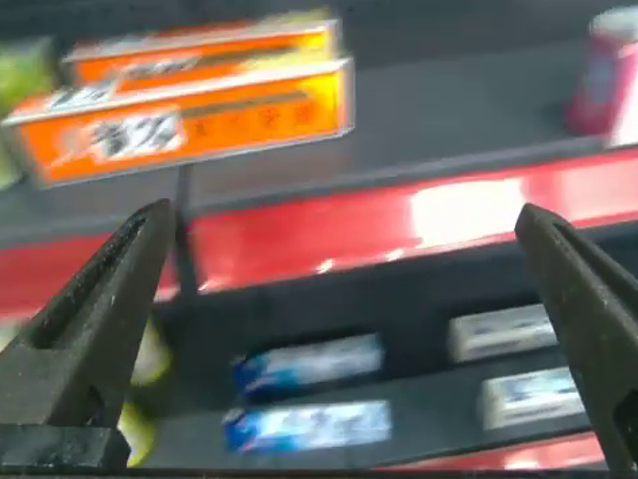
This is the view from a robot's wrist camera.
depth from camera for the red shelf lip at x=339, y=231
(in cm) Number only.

24.7

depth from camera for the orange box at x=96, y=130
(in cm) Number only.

25.0

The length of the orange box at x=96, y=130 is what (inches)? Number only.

7.6

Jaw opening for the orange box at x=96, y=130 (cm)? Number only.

4.6

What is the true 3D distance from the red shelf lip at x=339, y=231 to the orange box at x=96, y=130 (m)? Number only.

0.151

